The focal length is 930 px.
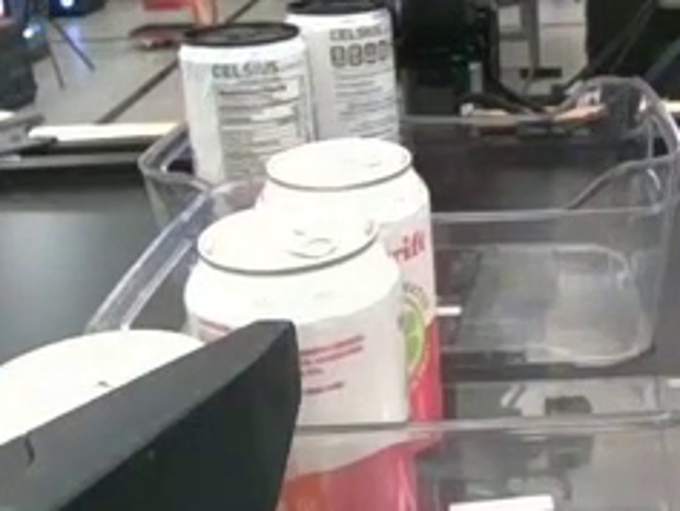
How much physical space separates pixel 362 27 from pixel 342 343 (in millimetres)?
208

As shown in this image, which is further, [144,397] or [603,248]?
[603,248]

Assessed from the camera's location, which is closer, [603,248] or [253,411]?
[253,411]

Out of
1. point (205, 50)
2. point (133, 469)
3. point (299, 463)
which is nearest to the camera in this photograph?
point (133, 469)

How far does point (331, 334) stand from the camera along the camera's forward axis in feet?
0.886

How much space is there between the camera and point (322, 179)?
0.342m

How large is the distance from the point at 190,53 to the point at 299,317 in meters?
0.193

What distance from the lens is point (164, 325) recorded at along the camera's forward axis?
0.305m

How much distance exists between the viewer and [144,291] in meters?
0.309

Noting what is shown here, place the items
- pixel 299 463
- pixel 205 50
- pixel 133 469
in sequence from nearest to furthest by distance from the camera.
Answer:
pixel 133 469
pixel 299 463
pixel 205 50

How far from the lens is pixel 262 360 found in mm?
98

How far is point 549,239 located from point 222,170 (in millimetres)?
154

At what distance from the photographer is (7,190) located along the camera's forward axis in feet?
2.508

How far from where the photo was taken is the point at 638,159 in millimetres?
559

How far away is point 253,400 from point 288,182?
252mm

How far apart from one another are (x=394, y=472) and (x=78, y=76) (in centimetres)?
435.8

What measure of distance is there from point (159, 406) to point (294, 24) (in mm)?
372

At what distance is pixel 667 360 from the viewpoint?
42.8 cm

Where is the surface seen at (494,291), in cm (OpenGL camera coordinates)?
(7.8, -1.8, -46.5)

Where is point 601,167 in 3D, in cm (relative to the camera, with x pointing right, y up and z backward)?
(17.0, 5.7, -59.0)

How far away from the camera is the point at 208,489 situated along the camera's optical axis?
0.089m

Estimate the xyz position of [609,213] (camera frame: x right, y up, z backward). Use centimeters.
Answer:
(12.6, 1.9, -42.2)
